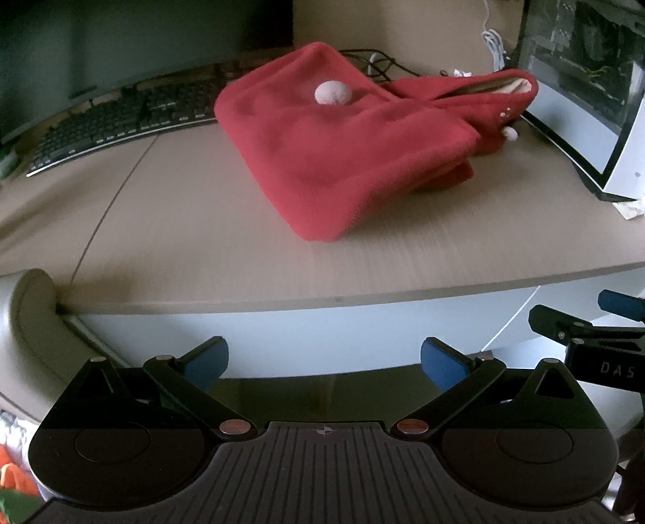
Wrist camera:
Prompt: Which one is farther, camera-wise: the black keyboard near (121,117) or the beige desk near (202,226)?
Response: the black keyboard

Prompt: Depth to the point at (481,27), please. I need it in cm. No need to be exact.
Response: ~46 centimetres

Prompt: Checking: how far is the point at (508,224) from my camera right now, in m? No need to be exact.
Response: ~0.28 metres

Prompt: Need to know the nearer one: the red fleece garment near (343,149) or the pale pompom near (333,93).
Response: the red fleece garment

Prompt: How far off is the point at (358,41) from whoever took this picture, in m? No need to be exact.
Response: ~0.51 metres

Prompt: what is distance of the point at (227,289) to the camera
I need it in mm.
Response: ~226 millimetres

